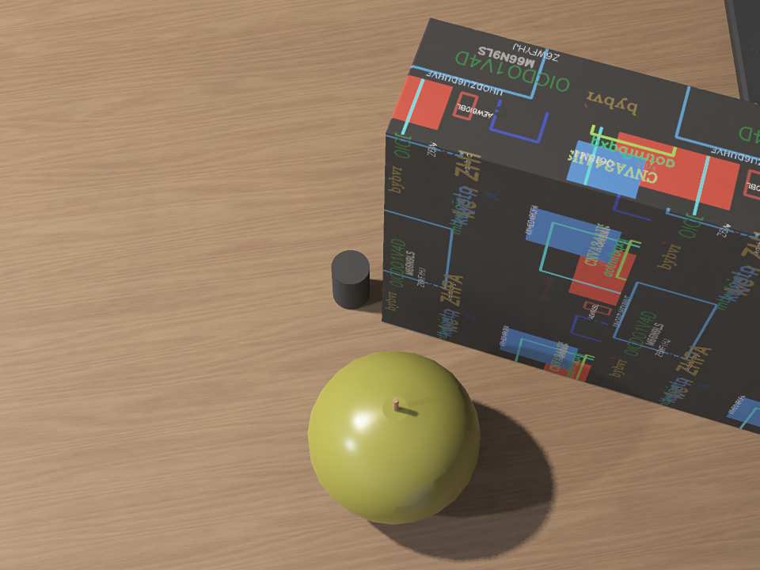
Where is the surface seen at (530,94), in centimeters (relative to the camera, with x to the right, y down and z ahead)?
(5.8, -7.4, 48.2)

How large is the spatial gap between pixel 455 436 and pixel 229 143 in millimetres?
229

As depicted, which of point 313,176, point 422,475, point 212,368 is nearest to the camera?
point 422,475

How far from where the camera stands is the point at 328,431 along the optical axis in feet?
1.769

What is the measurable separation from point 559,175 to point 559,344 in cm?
14.0

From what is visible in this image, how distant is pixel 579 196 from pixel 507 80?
0.055 meters

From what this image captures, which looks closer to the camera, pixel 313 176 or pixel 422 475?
pixel 422 475

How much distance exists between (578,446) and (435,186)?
172 mm

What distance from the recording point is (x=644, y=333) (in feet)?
1.805

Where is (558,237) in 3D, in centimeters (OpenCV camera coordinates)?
(7.2, -1.9, 50.2)

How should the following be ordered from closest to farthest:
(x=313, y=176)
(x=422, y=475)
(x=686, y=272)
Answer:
(x=686, y=272) → (x=422, y=475) → (x=313, y=176)

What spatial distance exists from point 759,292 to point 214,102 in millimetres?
328

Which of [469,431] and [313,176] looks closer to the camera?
[469,431]

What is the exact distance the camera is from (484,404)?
1.999 feet

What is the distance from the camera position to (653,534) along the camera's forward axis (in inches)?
22.88

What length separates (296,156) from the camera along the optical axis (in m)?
0.672

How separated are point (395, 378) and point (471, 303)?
0.201ft

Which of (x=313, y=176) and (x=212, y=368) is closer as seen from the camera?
(x=212, y=368)

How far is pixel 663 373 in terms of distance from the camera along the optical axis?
0.578m

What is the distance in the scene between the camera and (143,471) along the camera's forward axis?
0.593m

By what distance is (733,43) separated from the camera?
70.1cm

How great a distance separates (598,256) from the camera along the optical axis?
0.505m

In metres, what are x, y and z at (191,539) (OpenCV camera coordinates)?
(-0.087, 0.118, 0.578)
